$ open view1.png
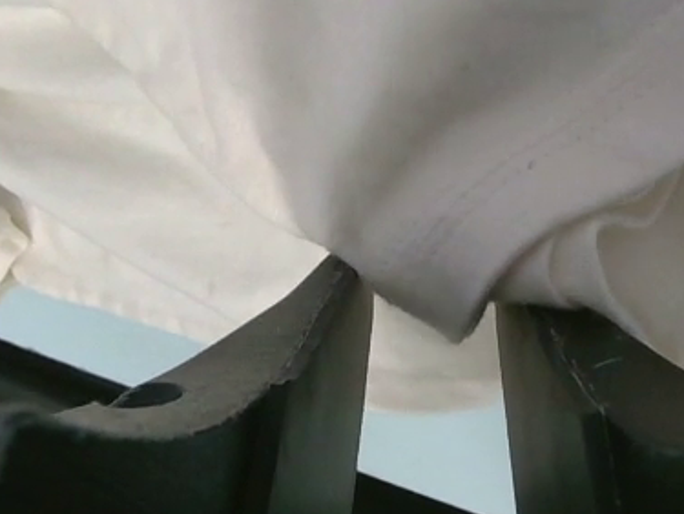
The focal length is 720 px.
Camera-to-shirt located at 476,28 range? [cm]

11.8 cm

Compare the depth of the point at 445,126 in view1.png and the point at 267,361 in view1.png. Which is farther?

The point at 445,126 in view1.png

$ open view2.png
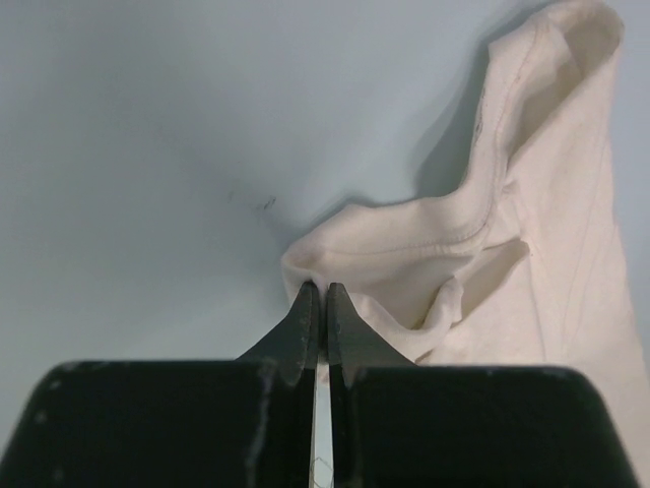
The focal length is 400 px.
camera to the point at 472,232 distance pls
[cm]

17.7 cm

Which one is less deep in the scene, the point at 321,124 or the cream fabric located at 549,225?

The point at 321,124

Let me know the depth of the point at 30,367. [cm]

12.7 cm

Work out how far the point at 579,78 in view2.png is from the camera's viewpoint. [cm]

18.8 cm

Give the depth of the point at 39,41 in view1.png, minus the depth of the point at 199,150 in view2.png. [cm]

8.6 cm

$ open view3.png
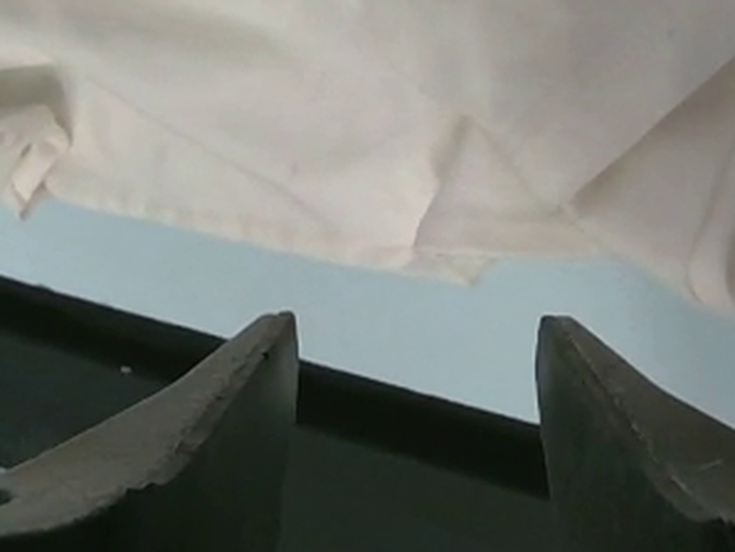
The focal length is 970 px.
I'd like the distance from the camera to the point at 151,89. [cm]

30.5 cm

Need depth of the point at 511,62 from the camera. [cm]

19.1 cm

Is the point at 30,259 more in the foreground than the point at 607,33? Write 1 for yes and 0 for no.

0

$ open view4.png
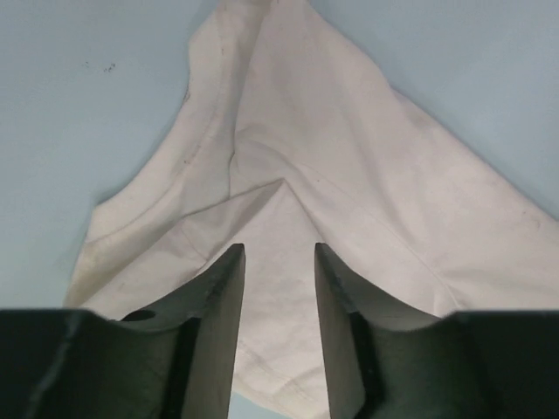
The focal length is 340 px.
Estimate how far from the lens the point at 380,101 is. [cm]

21.7 cm

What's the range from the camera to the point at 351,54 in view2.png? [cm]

14.9 cm

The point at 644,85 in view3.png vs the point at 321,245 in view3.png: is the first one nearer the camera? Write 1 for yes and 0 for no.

1

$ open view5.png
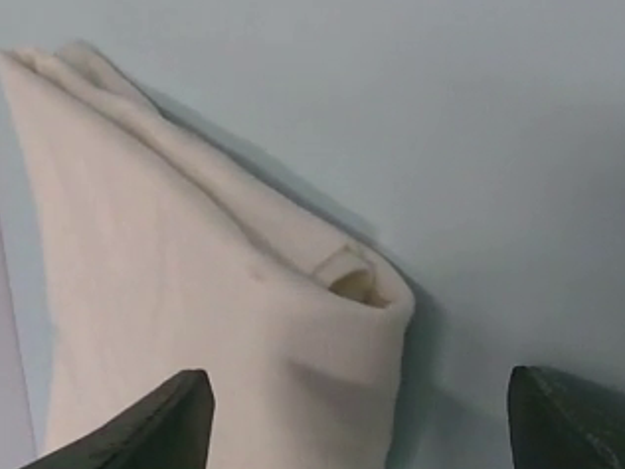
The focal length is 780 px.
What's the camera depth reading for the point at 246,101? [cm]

22.8 cm

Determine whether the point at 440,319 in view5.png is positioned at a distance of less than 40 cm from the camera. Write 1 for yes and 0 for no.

1

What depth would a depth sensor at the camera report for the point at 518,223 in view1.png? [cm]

11.8 cm

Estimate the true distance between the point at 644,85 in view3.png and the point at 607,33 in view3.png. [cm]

1.2 cm

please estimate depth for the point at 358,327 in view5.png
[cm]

15.5 cm

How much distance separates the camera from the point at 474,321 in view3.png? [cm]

30.5 cm

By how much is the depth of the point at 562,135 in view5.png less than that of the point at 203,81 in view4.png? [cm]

7.7 cm

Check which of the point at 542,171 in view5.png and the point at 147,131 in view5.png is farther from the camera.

The point at 147,131 in view5.png

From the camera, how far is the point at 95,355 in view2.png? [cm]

13.5 cm

